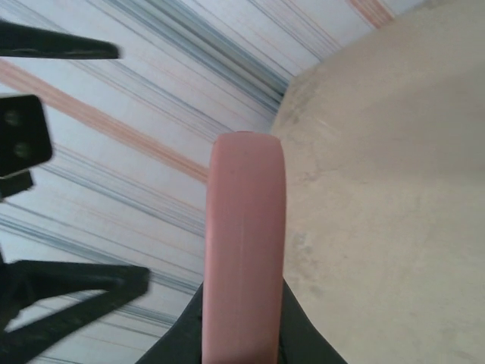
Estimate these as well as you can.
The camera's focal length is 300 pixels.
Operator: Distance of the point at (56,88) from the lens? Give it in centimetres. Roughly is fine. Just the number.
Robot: 52
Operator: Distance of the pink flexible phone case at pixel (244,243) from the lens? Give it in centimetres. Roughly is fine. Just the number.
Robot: 5
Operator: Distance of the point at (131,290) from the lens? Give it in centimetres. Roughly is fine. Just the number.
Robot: 13
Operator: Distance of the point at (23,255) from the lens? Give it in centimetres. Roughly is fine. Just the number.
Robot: 49
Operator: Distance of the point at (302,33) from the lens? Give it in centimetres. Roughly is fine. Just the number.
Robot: 53
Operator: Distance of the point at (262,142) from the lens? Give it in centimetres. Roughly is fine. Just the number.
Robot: 6
